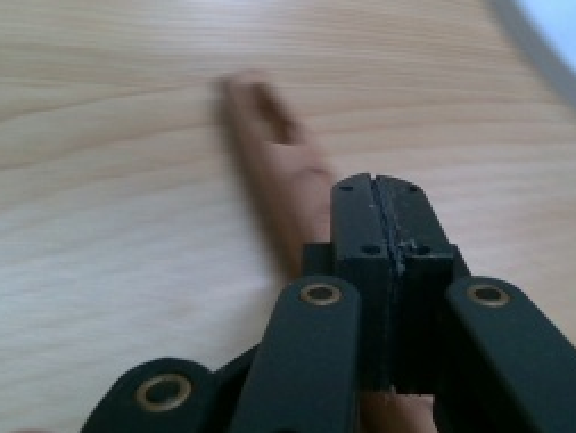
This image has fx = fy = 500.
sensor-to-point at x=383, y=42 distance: 181 mm
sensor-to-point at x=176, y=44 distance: 154 mm
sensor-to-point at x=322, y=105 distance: 160 mm
